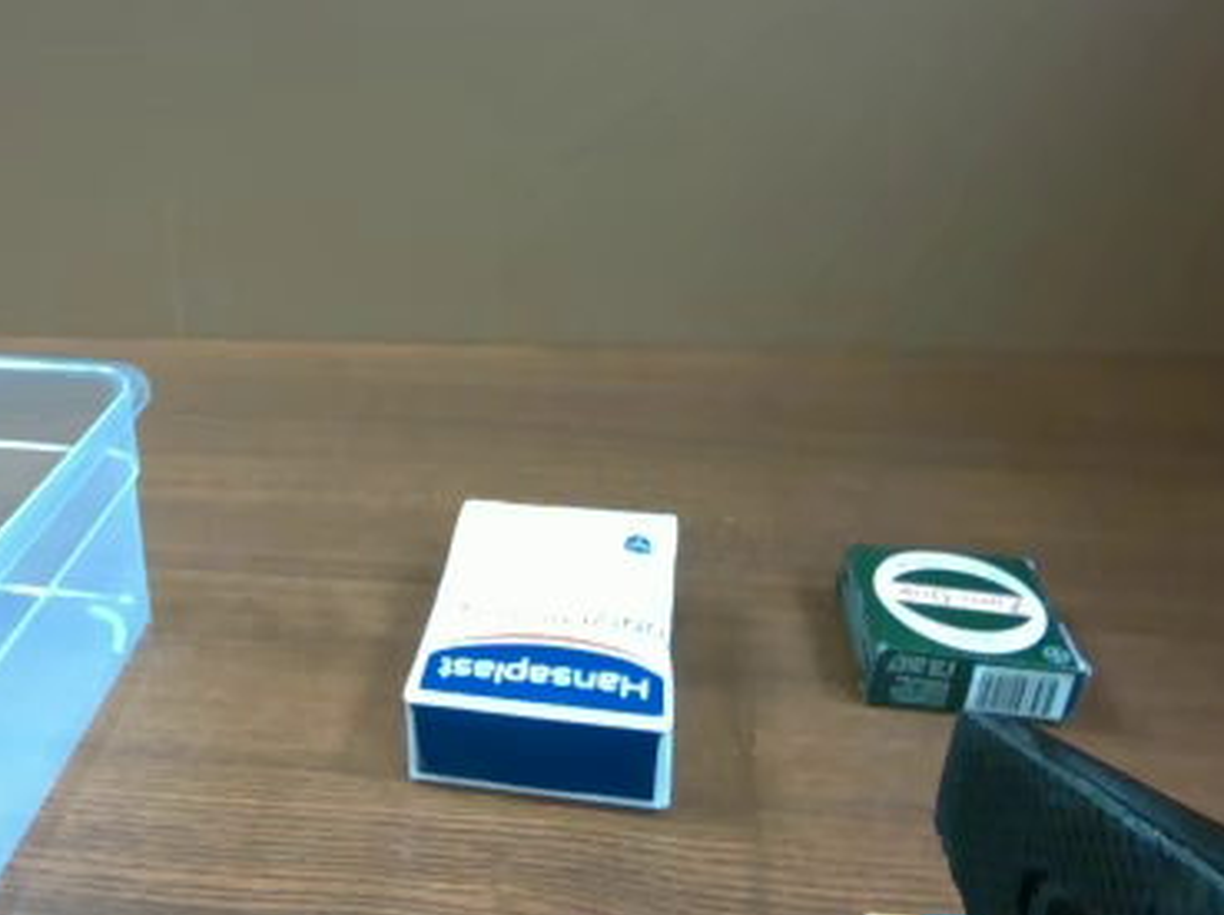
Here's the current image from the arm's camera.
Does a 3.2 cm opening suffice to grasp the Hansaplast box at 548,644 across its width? No
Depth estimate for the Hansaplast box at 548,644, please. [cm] 33 cm
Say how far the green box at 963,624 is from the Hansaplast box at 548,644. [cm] 14 cm
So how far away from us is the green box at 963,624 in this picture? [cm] 36 cm
